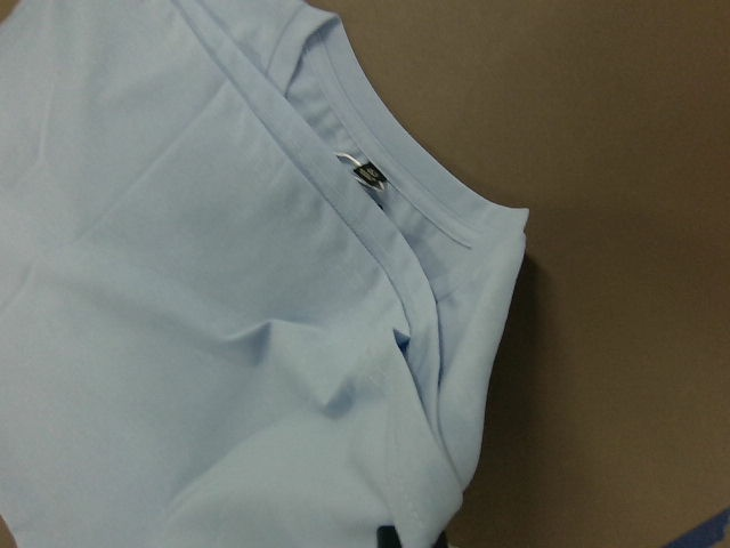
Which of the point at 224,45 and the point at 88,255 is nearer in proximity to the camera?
the point at 224,45

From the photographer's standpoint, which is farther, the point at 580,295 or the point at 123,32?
the point at 123,32

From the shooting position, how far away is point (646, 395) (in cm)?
25.2

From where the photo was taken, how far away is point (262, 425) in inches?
12.05

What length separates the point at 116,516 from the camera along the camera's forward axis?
0.33m

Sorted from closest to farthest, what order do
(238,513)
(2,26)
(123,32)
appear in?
(238,513) → (123,32) → (2,26)

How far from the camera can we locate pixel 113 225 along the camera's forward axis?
33.9cm

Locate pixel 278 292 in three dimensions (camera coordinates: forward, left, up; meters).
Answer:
(0.304, 0.050, -0.012)

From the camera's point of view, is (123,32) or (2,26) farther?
(2,26)

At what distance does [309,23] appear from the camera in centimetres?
30.4

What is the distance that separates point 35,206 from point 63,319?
0.08m

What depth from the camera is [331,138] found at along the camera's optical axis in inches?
11.78

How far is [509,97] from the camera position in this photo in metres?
0.27

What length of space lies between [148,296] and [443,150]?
7.84 inches

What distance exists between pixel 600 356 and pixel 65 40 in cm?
38.6

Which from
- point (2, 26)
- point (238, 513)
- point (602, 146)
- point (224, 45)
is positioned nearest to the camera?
point (602, 146)

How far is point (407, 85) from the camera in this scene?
28.8cm

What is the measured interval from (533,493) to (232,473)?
165 millimetres

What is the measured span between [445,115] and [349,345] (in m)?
0.13

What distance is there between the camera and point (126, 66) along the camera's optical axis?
0.34 meters

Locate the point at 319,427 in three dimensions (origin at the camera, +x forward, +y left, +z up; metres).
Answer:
(0.282, 0.025, -0.083)

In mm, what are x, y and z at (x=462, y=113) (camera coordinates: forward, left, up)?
(280, -51, 84)

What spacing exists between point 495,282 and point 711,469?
0.13 metres
